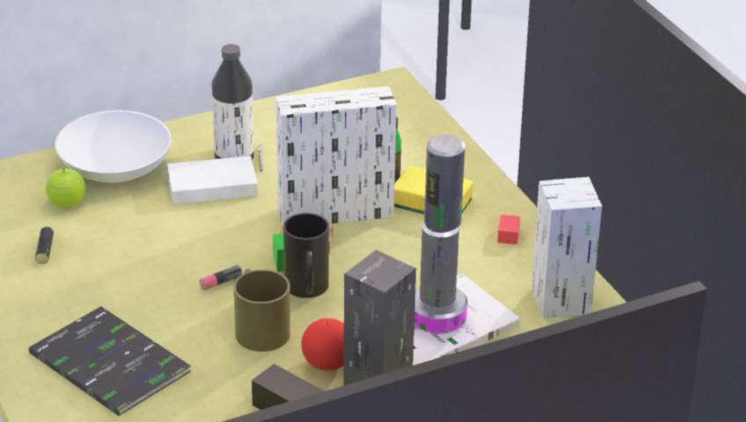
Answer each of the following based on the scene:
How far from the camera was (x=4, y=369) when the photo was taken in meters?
2.736

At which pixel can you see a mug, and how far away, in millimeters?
(306, 254), 2815 millimeters

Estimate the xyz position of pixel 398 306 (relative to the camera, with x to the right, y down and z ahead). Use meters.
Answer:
(0.035, 0.128, 2.603)

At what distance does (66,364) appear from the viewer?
2.731m

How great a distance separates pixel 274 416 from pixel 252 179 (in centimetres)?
71.4

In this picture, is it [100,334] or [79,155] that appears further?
[79,155]

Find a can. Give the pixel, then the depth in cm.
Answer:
[438, 267], 273.8 cm

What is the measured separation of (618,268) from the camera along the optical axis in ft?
11.268

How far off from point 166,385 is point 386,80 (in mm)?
892

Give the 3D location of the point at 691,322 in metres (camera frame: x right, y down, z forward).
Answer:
(0.446, 0.156, 2.706)

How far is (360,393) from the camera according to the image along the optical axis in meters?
2.494

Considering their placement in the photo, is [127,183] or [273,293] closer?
[273,293]

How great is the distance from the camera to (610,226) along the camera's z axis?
3.424 meters

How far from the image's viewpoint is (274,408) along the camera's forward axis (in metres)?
2.463

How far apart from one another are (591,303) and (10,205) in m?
0.936

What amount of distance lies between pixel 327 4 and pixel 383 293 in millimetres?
1010

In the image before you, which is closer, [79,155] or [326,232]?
[326,232]

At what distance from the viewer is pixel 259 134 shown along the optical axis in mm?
3247

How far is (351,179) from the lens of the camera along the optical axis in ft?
9.835
